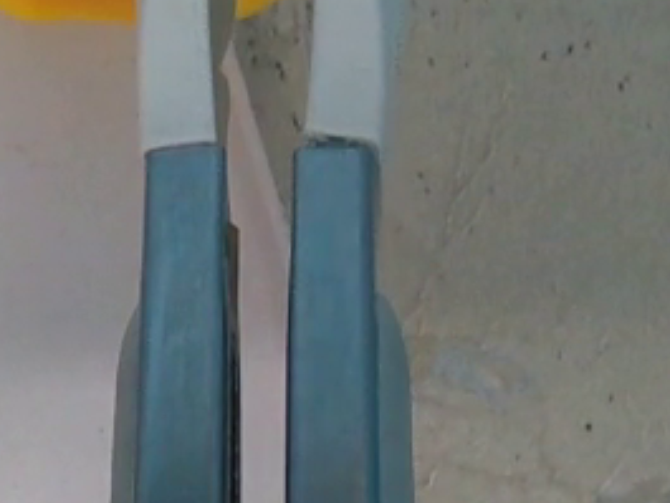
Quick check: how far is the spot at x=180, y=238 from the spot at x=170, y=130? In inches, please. Somewhere around 0.4 inches.
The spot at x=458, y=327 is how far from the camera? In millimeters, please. 220 millimeters or so.
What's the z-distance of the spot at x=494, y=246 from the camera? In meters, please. The spot at x=494, y=246 sits about 0.226 meters away.
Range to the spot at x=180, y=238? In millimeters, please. Around 85 millimeters.
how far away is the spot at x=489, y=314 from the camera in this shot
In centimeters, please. Somewhere near 22.2 centimeters.
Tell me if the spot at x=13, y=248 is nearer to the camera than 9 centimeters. No.
